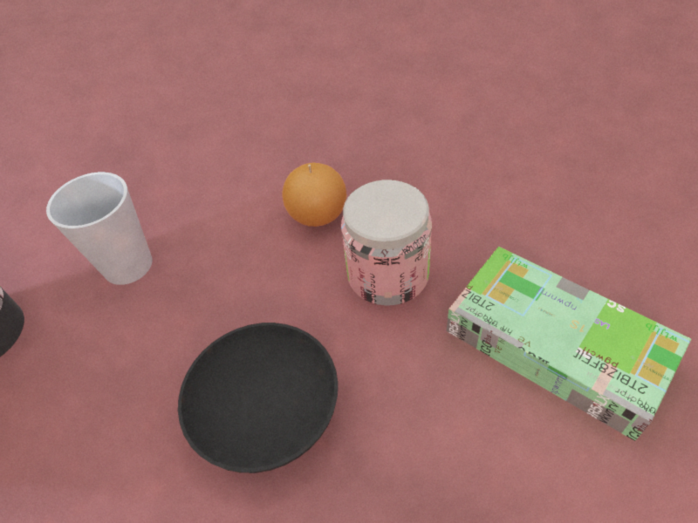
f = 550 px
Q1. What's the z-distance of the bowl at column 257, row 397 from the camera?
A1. The range from the camera to the bowl at column 257, row 397 is 19.8in.

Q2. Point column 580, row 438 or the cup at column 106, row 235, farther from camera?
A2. Of point column 580, row 438 and the cup at column 106, row 235, the more distant from the viewpoint is the cup at column 106, row 235.

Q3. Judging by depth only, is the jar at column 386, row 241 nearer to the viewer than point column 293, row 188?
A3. Yep

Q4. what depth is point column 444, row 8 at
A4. The depth at point column 444, row 8 is 36.9in.

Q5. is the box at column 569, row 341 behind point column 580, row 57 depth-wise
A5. Nope

